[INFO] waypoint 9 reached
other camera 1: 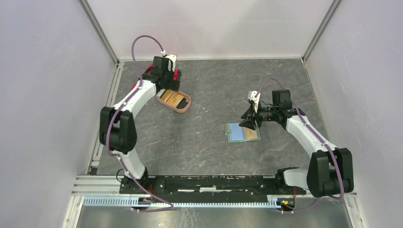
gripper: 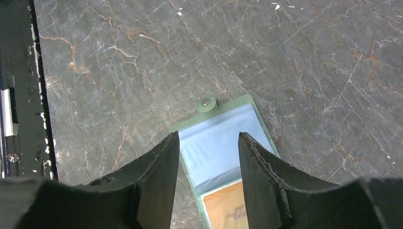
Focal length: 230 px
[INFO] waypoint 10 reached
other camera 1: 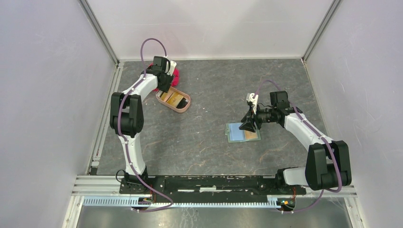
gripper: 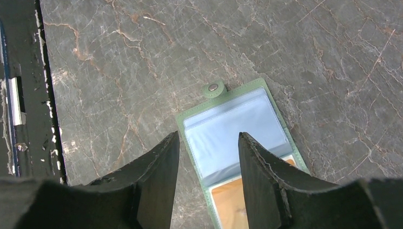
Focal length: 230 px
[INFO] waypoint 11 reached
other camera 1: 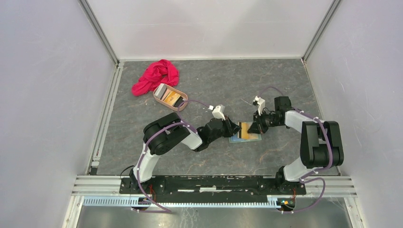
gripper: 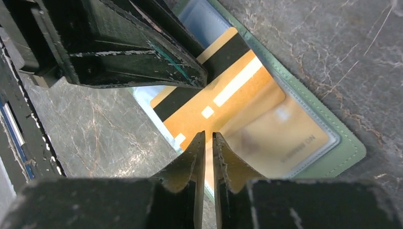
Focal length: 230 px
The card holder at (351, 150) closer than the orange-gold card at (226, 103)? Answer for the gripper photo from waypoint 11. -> yes
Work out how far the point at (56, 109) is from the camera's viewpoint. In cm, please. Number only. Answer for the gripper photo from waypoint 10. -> 30.8
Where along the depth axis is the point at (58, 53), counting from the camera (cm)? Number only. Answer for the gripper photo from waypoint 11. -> 13.3
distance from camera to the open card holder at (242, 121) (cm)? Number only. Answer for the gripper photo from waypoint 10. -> 23.4
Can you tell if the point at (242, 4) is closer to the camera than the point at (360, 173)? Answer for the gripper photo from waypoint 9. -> no
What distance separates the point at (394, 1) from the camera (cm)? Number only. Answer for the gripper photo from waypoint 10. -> 22.6
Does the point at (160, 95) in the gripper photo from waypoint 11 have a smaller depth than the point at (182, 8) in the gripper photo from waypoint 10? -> yes
